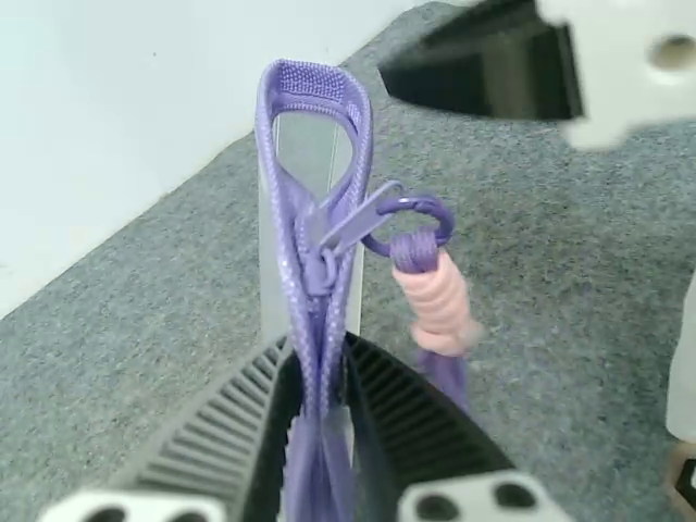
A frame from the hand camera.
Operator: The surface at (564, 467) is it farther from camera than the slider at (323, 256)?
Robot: Yep.
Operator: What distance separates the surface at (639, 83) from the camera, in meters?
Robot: Estimated at 0.096m.
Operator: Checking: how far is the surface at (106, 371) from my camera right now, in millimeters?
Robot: It's roughly 379mm from the lens.
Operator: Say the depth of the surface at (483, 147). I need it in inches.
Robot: Around 17.8in.
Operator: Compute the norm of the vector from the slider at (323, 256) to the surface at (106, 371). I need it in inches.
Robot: About 12.5in apart.
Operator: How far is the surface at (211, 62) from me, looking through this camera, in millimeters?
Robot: 552mm, roughly.
